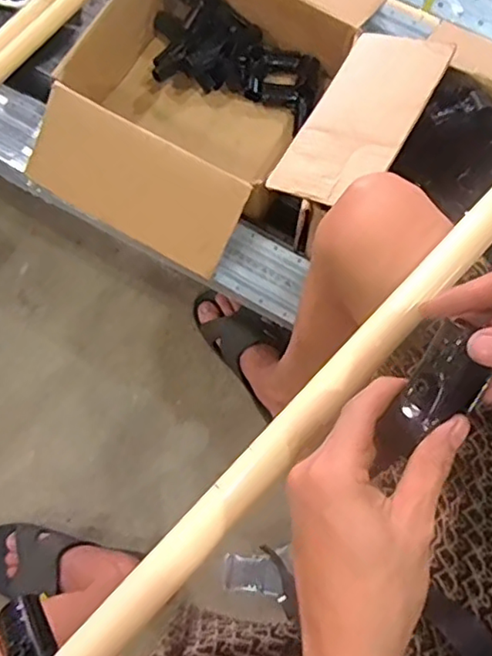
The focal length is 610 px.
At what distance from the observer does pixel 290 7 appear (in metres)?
0.817

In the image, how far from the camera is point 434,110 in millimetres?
790

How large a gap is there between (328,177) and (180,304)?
0.332 meters

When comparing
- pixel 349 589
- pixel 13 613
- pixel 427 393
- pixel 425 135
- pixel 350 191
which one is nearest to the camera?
pixel 349 589

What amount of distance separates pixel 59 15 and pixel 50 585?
76.7 centimetres

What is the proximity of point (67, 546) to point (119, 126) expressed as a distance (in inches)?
21.85

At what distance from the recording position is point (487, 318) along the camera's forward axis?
348 mm

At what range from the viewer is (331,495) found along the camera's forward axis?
0.956 feet

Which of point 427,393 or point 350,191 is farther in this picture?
point 350,191

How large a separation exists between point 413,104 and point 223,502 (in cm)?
51.8

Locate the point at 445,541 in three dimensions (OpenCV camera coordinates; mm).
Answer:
(142, 151, 437)

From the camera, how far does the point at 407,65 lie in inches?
27.92

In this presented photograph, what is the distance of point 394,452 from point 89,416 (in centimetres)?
66.4

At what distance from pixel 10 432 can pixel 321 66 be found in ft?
2.286

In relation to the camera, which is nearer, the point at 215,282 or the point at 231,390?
the point at 215,282

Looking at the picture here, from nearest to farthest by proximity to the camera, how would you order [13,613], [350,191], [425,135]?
1. [13,613]
2. [350,191]
3. [425,135]

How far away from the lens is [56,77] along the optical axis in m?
0.815

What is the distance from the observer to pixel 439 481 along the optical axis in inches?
12.26

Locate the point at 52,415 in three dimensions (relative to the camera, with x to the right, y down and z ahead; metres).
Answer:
(-0.281, 0.126, 0.913)

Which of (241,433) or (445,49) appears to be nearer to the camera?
(445,49)

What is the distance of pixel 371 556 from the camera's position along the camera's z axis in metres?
0.283

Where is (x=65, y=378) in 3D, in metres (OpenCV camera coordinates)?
(-0.267, 0.073, 0.923)

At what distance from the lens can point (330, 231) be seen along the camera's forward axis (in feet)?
1.580
